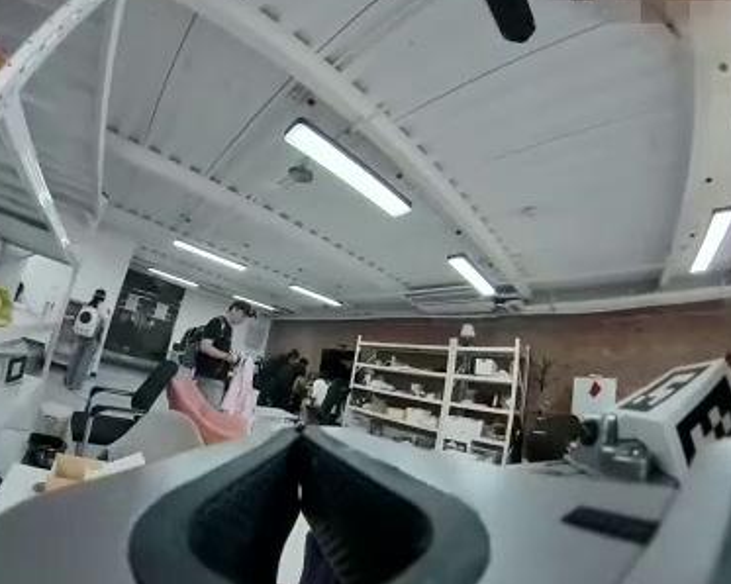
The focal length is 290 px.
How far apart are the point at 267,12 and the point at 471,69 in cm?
125.0

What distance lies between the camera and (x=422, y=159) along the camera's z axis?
89.23 inches

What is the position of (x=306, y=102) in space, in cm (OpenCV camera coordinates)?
(-36.9, -137.5, 189.3)

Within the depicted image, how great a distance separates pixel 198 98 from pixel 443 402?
4.869 metres

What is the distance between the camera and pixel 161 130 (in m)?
2.113

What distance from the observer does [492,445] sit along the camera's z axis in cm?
387.2

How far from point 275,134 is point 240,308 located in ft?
5.359

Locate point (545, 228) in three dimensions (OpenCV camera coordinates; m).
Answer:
(1.943, -0.656, 3.047)

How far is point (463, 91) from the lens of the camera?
1737mm

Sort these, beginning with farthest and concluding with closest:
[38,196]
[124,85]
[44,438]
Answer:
[124,85] → [44,438] → [38,196]

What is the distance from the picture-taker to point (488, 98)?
1.761 metres

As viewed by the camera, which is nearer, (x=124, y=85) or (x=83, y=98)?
(x=83, y=98)

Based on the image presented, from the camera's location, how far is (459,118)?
195.3 centimetres

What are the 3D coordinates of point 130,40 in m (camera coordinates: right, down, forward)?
(-1.496, -1.780, 1.224)

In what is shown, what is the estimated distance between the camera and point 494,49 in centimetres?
142.8

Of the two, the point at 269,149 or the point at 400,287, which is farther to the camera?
the point at 400,287

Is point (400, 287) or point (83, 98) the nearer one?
point (83, 98)

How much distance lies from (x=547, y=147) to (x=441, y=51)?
1113 mm

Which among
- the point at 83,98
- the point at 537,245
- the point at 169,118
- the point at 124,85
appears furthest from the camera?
the point at 537,245

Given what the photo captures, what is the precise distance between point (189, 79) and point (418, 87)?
1651 millimetres

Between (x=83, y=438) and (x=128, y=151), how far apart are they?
8.658 feet

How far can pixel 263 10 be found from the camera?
4.020 ft

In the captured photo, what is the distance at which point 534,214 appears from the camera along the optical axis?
2.872 meters
